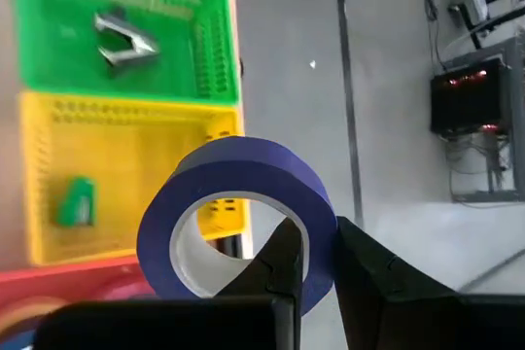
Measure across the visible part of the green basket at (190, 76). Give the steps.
Actual size ≈ 15.4 cm
Edges: (19, 52), (232, 52)
Size in the image = 232 - 19 = 213 px
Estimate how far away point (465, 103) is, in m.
2.251
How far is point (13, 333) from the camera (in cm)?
19.8
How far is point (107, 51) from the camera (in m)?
0.263
